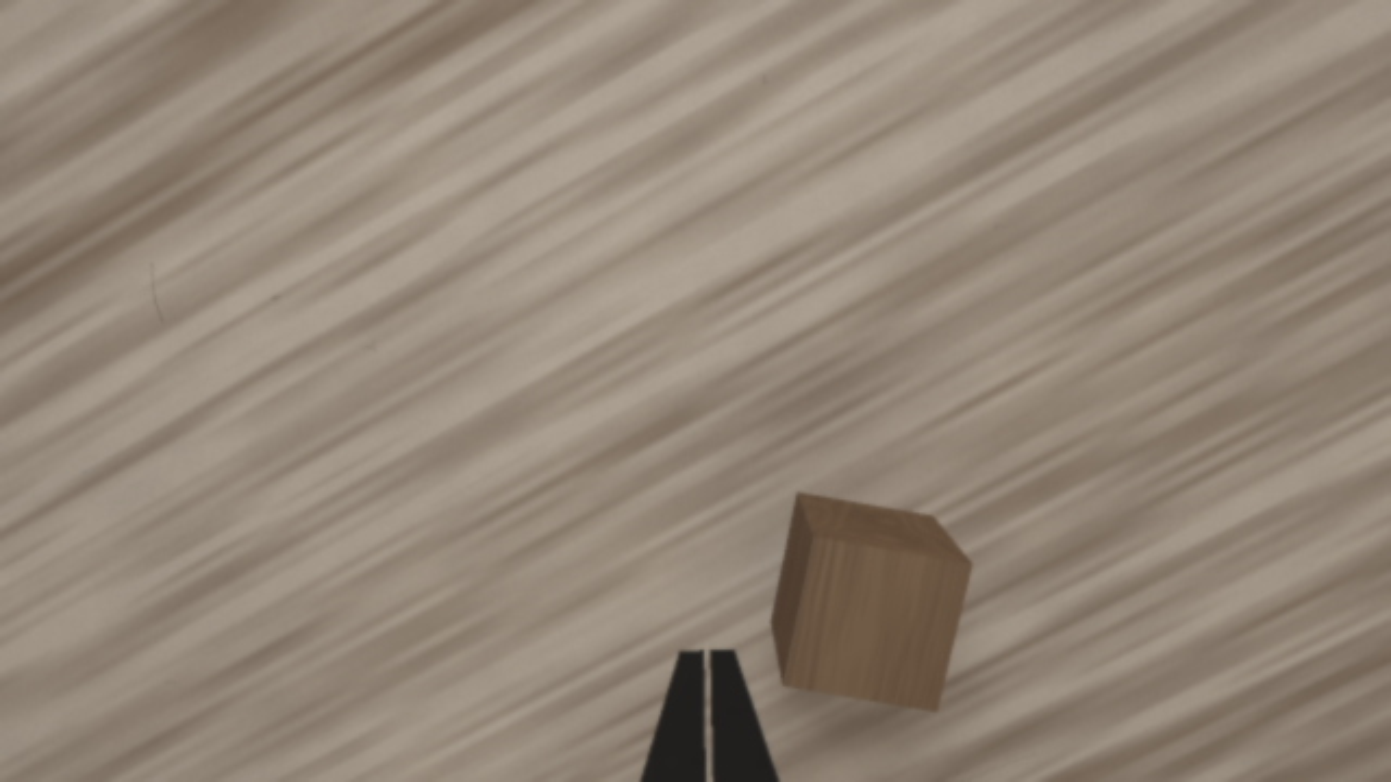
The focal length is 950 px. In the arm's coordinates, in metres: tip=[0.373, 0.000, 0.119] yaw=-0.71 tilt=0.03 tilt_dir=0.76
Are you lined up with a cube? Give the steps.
Cube: at (868, 602)
Where the gripper would land: (705, 587)
Offset right in the picture ≈ 0.029 m
Offset up in the picture ≈ 0.008 m
Picture right, in the arm's axes = (cos(yaw), sin(yaw)) = (cos(-0.71), sin(-0.71)) = (0.758, -0.652)
Picture up, in the arm's axes = (-sin(yaw), cos(yaw)) = (0.652, 0.758)
Move = offset right · picture right + offset up · picture up = 0.029 · (0.758, -0.652) + 0.008 · (0.652, 0.758) = (0.027, -0.013) m
New position = tip + move = (0.373, 0.000) + (0.027, -0.013) = (0.400, -0.013) m
Distance to move = √(0.027² + (-0.013)²) = 0.030 m
Lined up (within 0.02 m)? 0.030 ≥ 0.02, so no
